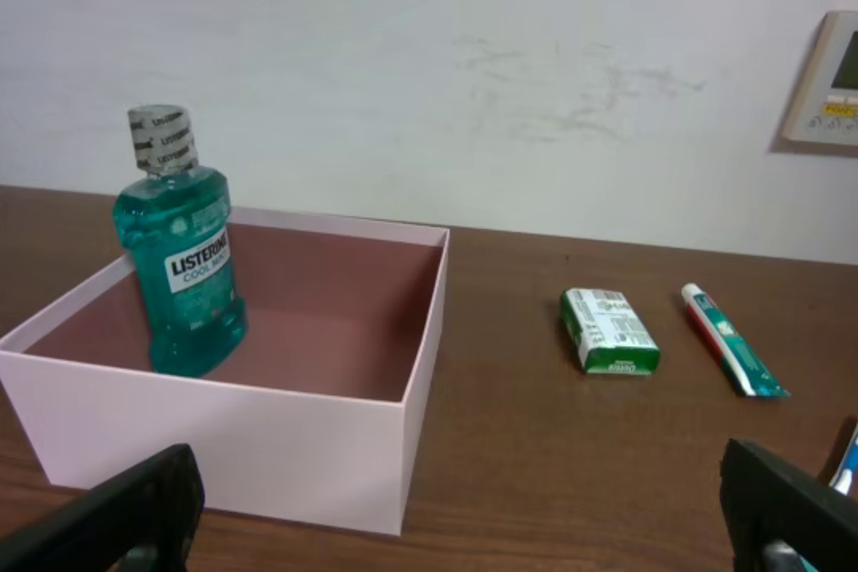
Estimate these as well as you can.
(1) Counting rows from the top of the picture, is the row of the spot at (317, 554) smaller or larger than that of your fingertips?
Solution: larger
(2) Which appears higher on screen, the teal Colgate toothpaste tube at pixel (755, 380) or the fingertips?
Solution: the teal Colgate toothpaste tube at pixel (755, 380)
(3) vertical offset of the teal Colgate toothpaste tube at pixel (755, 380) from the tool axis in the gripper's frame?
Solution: down by 15.6cm
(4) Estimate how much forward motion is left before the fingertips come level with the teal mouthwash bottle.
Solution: ~21.2cm
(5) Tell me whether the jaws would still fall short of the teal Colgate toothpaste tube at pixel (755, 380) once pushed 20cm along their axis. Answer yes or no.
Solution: yes
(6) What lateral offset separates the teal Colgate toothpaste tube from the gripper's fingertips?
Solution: right by 23.1cm
